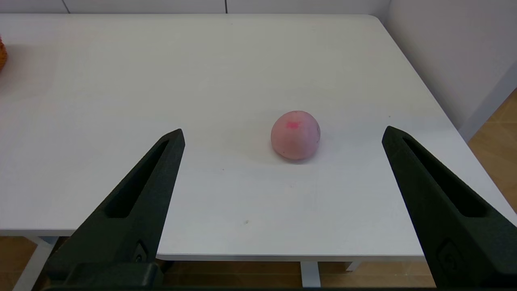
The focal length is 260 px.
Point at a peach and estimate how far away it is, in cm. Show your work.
Location: (295, 135)
Edge pixels: (295, 110), (295, 161)
Span in the image = 161 - 110 = 51 px
Actual span ~ 5.8 cm
Depth = focal length * actual span / span in the image = 260 * 5.8 / 51 = 29.6 cm
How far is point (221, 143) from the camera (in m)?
0.324
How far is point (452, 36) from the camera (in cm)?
38.0
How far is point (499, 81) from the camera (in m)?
0.302
